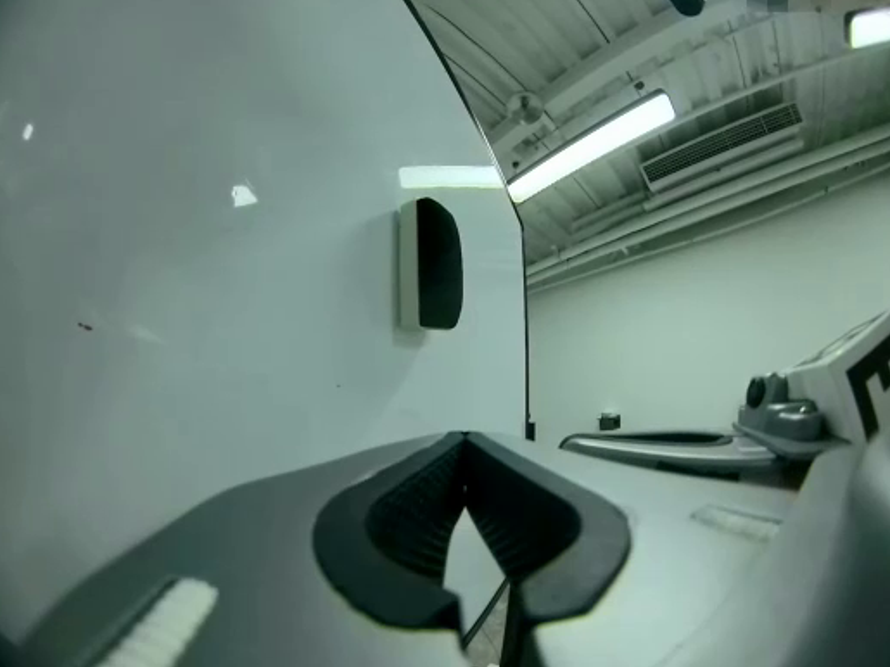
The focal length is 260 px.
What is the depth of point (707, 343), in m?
1.420
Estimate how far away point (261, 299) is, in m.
0.104
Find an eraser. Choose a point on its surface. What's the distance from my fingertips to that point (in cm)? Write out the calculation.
Where the fingertips would meet: at (486, 429), depth ≈ 11.0 cm
Eraser: at (434, 265), depth ≈ 22.1 cm
Forward = object depth − fingertip depth = 22.1 − 11.0 = 11.1 cm
Right of the fingertips ≈ -3.7 cm
Down from the fingertips ≈ -9.2 cm
Total distance = √(forward² + right² + down²) = √(11.1² + (-3.7)² + (-9.2)²) = 14.9 cm
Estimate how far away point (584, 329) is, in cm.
210.1
